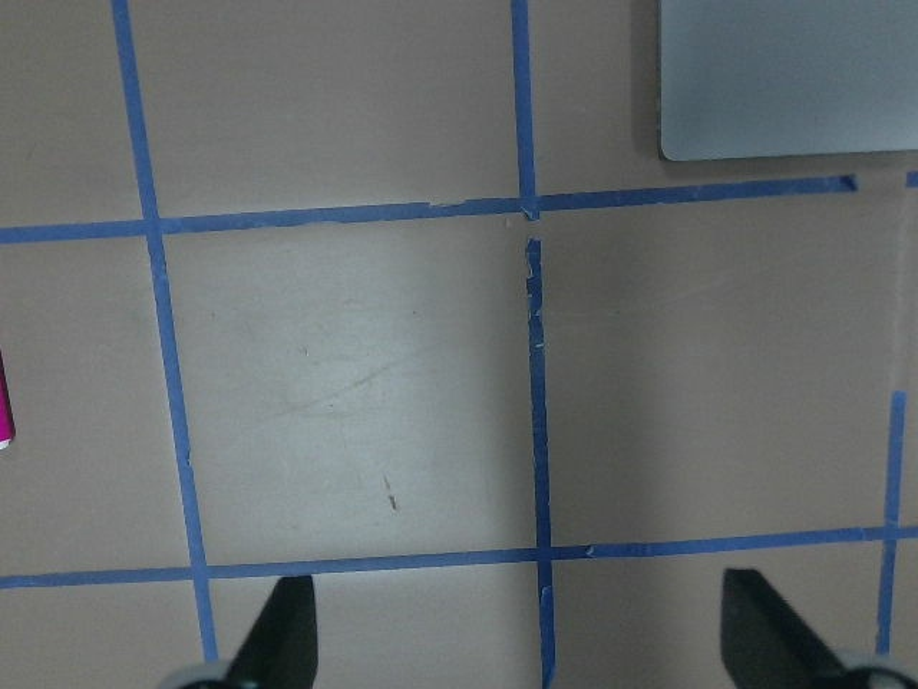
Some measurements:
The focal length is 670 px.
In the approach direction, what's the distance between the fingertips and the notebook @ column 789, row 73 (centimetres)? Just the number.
26.4
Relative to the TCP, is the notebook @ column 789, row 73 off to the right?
Yes
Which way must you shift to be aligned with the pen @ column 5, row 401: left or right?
left
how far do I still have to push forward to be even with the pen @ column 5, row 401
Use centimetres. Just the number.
27.8
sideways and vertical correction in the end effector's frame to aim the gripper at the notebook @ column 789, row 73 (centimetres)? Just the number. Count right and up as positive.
(18.2, 19.3)
